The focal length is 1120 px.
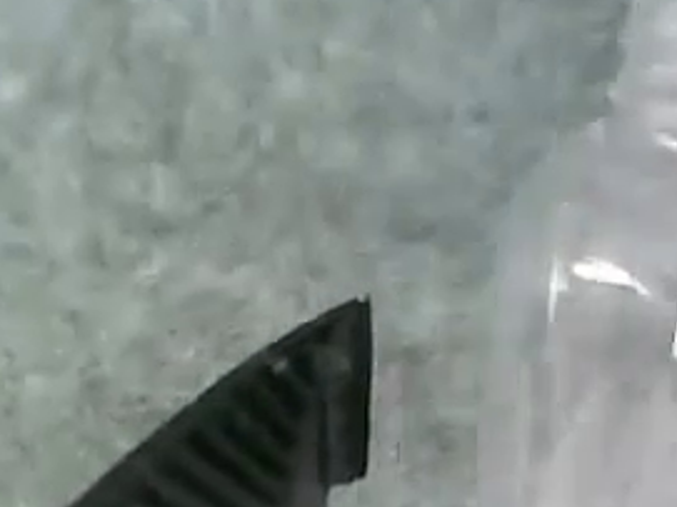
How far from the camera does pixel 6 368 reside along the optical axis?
6.40 inches

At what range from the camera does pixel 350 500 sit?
168mm

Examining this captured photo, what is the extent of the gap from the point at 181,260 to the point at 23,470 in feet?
0.130

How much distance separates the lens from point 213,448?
11.1 centimetres

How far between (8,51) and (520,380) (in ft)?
0.253

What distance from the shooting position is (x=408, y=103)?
14.4 cm

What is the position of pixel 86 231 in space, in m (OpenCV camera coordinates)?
(-0.032, -0.003, 0.154)

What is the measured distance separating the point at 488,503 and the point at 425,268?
0.116ft

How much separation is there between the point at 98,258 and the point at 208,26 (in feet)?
0.115

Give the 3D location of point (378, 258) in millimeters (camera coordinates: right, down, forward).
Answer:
(5, 1, 153)

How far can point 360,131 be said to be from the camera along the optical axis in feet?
0.478

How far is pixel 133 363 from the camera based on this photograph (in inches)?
6.35

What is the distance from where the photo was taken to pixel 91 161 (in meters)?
0.150

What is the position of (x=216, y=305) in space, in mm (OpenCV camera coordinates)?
(-16, 7, 157)

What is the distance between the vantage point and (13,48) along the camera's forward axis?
14.4 cm

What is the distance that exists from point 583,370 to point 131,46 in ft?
0.229

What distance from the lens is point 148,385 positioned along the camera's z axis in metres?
0.162

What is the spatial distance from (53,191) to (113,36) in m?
0.022
